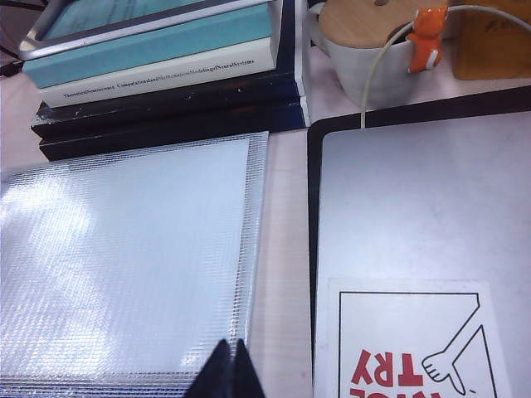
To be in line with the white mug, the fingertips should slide 10.8 centimeters right.
